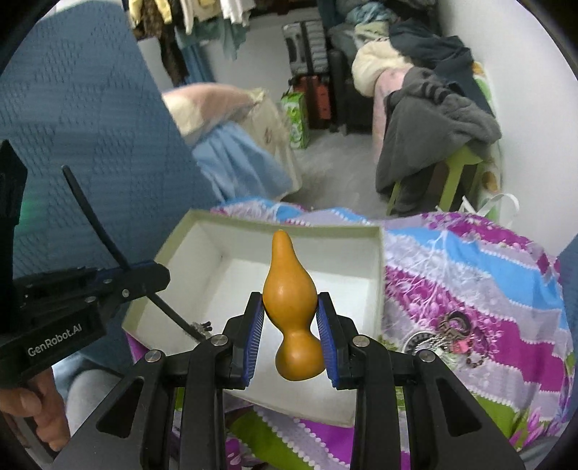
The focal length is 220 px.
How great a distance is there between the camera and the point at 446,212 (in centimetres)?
38.0

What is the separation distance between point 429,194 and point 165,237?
1075mm

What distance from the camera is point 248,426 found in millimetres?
186

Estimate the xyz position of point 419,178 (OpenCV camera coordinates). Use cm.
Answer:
(48.0, -22.9, 68.0)

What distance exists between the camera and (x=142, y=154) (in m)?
0.238

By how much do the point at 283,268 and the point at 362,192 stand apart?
98.0cm

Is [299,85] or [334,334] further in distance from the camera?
[299,85]

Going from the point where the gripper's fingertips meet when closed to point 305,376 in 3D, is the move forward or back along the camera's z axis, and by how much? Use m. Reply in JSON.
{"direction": "back", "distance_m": 0.032}

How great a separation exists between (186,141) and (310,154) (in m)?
1.051

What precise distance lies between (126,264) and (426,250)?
0.353 metres

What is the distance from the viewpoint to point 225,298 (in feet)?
1.007

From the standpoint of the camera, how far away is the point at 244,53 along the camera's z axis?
1.488 m

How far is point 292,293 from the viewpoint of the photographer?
108mm

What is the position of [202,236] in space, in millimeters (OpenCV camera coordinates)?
(-122, -7, 303)

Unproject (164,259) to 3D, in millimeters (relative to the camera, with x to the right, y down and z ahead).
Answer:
(-151, 22, 244)

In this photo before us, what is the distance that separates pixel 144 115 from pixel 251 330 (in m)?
0.308

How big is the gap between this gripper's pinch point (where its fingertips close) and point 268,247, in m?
0.156

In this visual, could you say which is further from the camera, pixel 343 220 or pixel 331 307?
pixel 343 220

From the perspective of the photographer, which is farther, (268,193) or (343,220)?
(268,193)

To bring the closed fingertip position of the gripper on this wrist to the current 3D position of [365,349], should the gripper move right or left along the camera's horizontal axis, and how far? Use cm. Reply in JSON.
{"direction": "right", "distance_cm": 2.8}

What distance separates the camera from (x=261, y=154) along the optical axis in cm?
49.1

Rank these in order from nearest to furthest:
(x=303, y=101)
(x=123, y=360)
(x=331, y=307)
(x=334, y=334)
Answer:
(x=334, y=334)
(x=331, y=307)
(x=123, y=360)
(x=303, y=101)

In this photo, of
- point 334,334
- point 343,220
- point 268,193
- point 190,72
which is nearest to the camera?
point 334,334

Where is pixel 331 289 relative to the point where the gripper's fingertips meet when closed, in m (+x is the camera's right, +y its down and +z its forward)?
(0.057, 0.026, 0.156)

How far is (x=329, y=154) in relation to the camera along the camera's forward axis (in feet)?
4.088

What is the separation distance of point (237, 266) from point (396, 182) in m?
0.693

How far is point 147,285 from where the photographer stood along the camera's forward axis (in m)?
0.121
